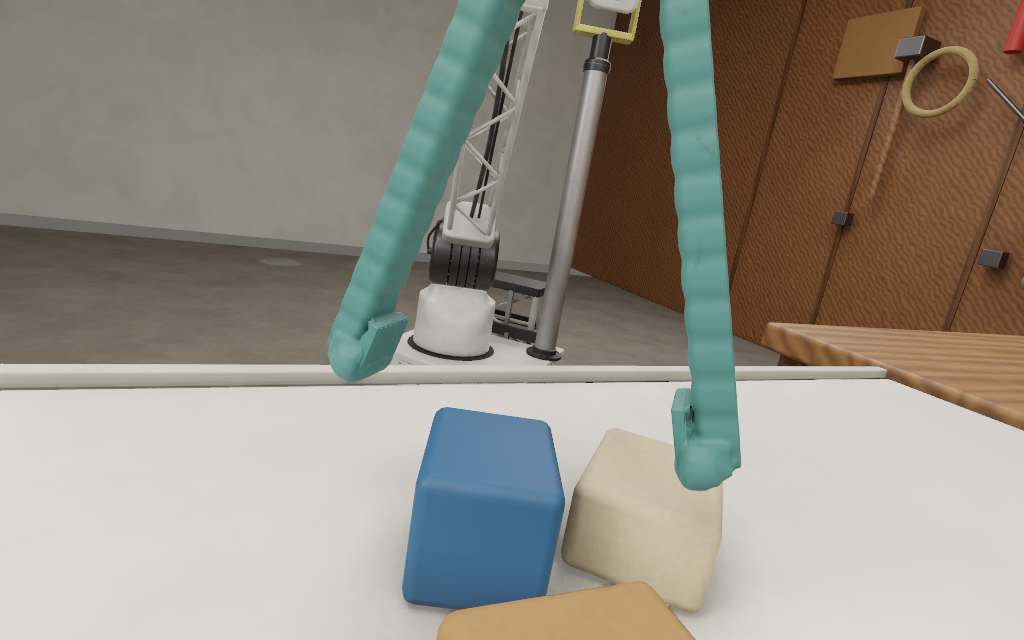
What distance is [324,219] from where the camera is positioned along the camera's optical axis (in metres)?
5.87

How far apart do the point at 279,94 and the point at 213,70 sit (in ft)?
1.88

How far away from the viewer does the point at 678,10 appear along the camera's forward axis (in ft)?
0.82

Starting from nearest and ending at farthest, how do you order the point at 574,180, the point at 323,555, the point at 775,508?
the point at 323,555, the point at 775,508, the point at 574,180

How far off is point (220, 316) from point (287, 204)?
9.566ft

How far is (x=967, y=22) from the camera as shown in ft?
10.96

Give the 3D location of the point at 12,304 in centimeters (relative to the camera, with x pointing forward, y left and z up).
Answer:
(275.3, 246.7, 7.7)

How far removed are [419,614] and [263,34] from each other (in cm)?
606.5

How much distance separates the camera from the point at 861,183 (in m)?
3.88

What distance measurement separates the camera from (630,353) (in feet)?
12.22

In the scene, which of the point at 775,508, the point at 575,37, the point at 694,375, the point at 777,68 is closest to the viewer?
the point at 694,375

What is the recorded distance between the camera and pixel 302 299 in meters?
3.70

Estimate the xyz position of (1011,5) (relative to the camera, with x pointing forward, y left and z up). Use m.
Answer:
(3.152, -2.825, 1.779)

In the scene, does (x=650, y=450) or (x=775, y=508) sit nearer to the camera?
(x=650, y=450)

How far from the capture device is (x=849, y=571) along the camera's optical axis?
404 mm

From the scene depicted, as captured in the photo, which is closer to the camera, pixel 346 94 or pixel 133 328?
pixel 133 328

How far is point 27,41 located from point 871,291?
265.78 inches

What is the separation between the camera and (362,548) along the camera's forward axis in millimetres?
344

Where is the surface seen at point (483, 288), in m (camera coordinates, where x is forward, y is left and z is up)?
(1.269, 0.065, 0.072)

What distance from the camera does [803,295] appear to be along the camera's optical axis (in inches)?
167.09

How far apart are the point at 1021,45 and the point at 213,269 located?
17.022 ft

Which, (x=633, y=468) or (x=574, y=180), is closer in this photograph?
(x=633, y=468)

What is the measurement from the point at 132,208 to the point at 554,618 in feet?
20.29
